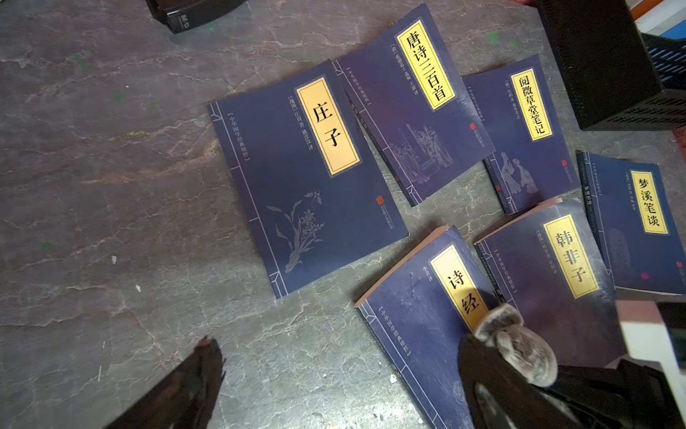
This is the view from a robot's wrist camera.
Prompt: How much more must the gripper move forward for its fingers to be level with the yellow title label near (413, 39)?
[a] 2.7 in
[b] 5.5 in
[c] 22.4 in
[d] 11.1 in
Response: d

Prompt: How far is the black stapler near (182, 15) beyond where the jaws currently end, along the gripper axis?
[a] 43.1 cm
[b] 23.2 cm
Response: b

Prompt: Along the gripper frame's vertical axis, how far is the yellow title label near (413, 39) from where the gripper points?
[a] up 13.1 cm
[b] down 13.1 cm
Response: a

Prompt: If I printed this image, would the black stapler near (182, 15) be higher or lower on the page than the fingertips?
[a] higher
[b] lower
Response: a

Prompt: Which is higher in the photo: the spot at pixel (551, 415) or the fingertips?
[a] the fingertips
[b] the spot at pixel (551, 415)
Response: a

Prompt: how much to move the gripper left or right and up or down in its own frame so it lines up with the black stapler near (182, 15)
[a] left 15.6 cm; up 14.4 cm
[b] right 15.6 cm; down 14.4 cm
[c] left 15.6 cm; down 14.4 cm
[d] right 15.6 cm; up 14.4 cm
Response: a

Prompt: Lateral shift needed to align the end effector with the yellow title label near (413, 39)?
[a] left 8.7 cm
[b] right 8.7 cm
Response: b

